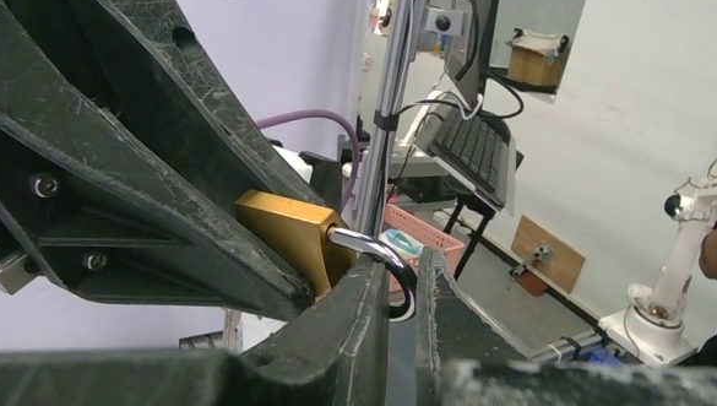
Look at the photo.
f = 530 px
> camera distance: the surface at [28, 164] less than the surface at [658, 176]? Return a boolean.
true
> camera distance: the surface at [550, 241] less than the shackle near [376, 250]? Return a boolean.
false
> camera distance: the surface at [148, 178] less than the surface at [152, 264]? Return a boolean.
true
